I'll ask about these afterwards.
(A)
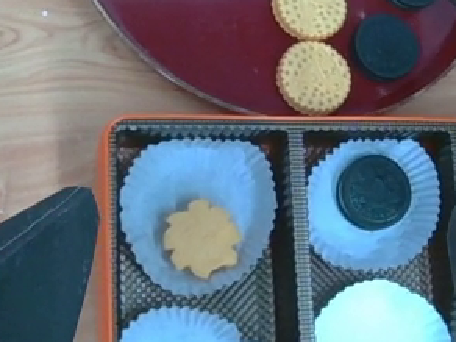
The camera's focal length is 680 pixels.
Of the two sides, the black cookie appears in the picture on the right.
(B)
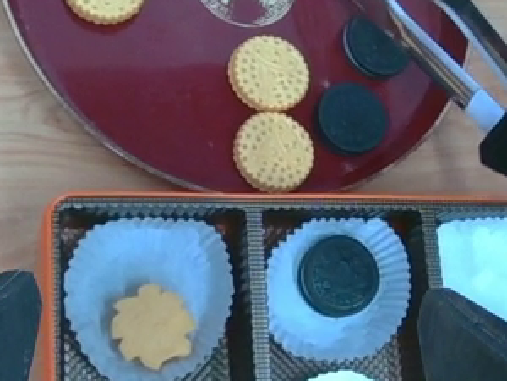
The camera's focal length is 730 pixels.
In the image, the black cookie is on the right.
